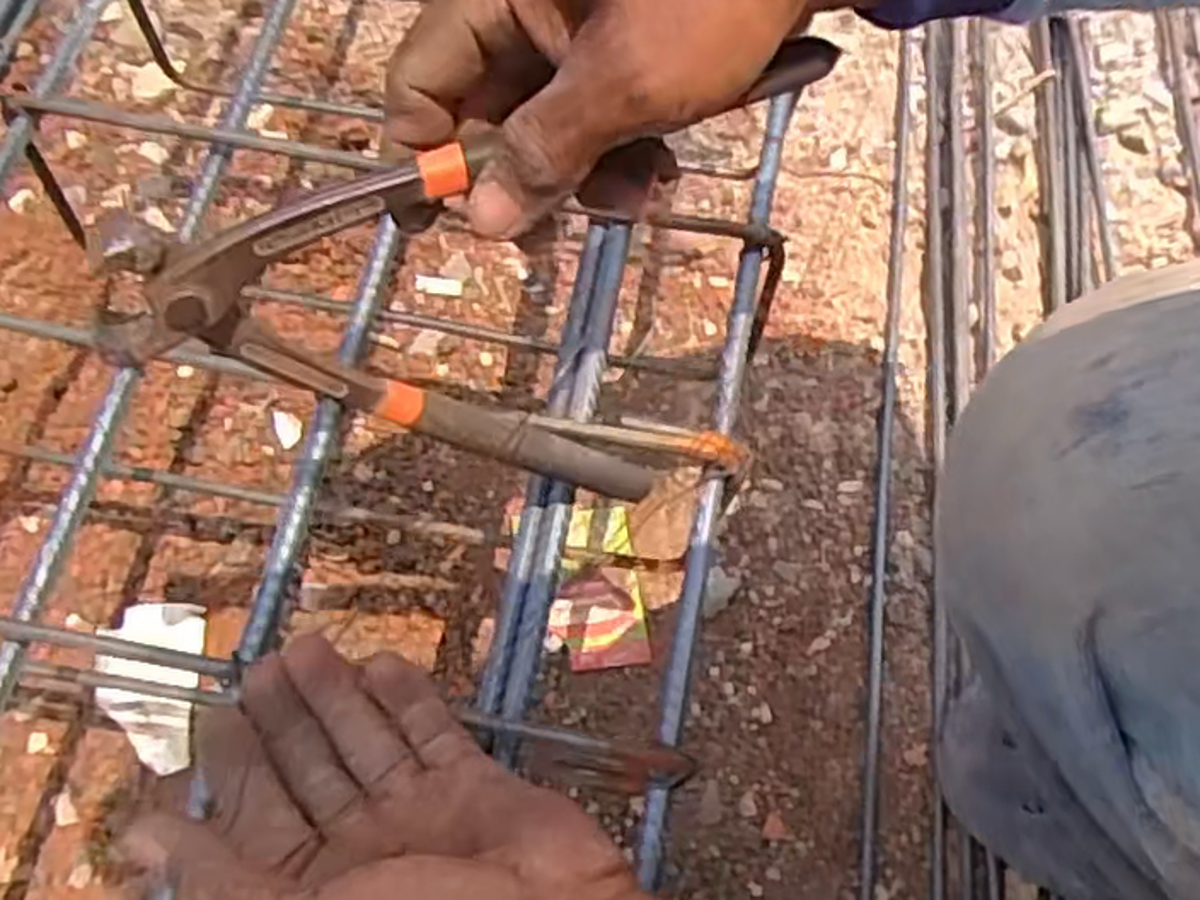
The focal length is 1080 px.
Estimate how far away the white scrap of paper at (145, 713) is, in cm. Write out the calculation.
Edge pixels: (177, 603), (157, 775)
True span ~ 9.0 cm
Apparent span = sqrt((177 - 157)**2 + (775 - 603)**2) = 173 px
Depth = focal length * true span / apparent span = 1080 * 9.0 / 173 = 56.2 cm
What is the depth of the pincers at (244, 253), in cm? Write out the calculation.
Edge pixels: (87, 240), (841, 50)
True span ~ 25.4 cm
Apparent span = sqrt((841 - 87)**2 + (240 - 50)**2) = 778 px
Depth = focal length * true span / apparent span = 1080 * 25.4 / 778 = 35.3 cm
